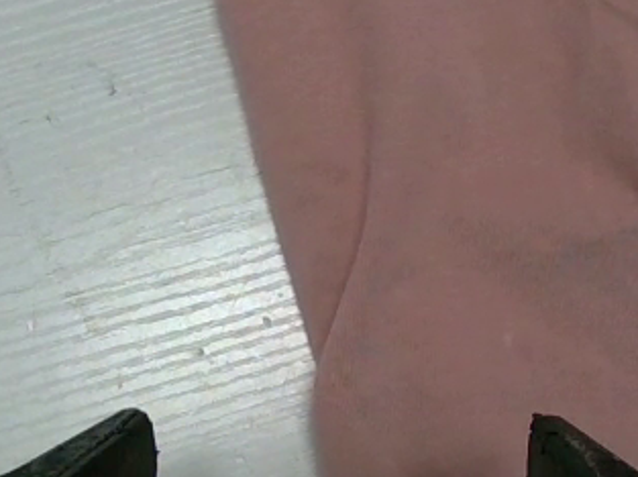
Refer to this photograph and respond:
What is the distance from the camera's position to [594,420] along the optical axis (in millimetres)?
203

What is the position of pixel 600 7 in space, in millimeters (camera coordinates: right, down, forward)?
(77, -63, 222)

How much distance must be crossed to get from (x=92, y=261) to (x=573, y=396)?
0.130 meters

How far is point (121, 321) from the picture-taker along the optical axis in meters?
0.206

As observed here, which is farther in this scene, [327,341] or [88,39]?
[88,39]

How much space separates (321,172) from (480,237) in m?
0.045

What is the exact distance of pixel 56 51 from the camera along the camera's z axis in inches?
8.75

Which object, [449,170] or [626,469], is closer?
[626,469]

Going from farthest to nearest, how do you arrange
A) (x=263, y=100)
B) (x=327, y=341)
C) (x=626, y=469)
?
(x=263, y=100) → (x=327, y=341) → (x=626, y=469)

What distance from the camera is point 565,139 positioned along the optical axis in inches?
8.59

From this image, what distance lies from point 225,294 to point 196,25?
0.074m

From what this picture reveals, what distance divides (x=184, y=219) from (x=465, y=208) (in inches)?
2.90

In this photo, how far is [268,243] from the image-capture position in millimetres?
214

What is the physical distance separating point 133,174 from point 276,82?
0.044 metres

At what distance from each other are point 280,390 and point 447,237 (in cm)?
5.9

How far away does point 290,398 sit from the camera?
0.670ft

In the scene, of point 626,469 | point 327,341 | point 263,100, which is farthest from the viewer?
point 263,100

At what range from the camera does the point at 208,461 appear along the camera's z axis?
0.199 metres

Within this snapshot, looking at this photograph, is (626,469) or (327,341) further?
(327,341)

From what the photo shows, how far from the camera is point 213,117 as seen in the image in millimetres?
221

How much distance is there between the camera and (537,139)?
0.218 meters

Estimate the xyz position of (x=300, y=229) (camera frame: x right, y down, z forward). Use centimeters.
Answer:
(-0.4, -0.2, 20.8)

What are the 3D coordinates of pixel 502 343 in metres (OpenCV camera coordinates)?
(0.048, 0.027, 0.204)
